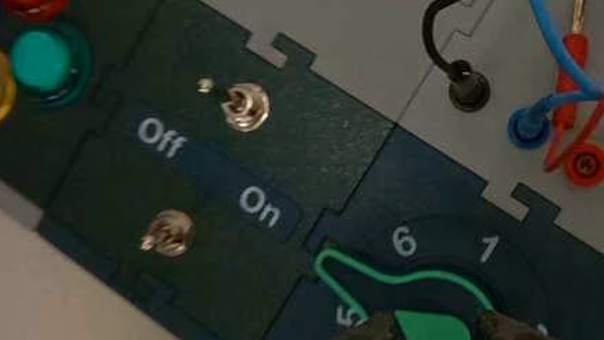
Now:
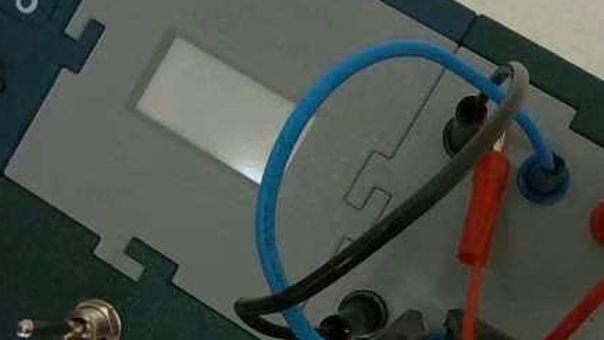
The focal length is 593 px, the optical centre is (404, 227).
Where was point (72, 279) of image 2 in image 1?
[229, 67]
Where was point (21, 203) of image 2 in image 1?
[187, 6]
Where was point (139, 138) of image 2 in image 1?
out of view
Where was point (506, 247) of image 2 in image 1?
[591, 36]
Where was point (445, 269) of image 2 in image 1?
[539, 55]
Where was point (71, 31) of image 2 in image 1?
out of view
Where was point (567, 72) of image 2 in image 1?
out of view
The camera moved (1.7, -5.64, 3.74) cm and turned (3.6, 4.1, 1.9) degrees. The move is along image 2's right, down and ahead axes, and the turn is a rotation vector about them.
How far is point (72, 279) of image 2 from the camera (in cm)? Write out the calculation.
Match in image 1: (229, 67)
Lens distortion: small
With the camera's turn undone = (229, 67) rotated by (-3.6, -4.1, -1.9) degrees = (180, 110)
Shift in y = 110 - 279 = -169 px
Pixels from centre = 110 - 227 = -117 px
Depth = (focal length * move down - pixels from centre * move ahead) / shift = (593 * (-5.64) - (-117) * 3.74) / (-169) = (-3344.52 - (-437.58)) / (-169) = -2906.94 / (-169) = 17.2 cm
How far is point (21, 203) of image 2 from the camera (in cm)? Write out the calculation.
Match in image 1: (187, 6)
Lens distortion: small
With the camera's turn undone = (187, 6) rotated by (-3.6, -4.1, -1.9) degrees = (136, 50)
Shift in y = 50 - 203 = -153 px
Pixels from centre = 50 - 227 = -177 px
Depth = (focal length * move down - pixels from centre * move ahead) / shift = (593 * (-5.64) - (-177) * 3.74) / (-153) = (-3344.52 - (-661.98)) / (-153) = -2682.54 / (-153) = 17.5 cm
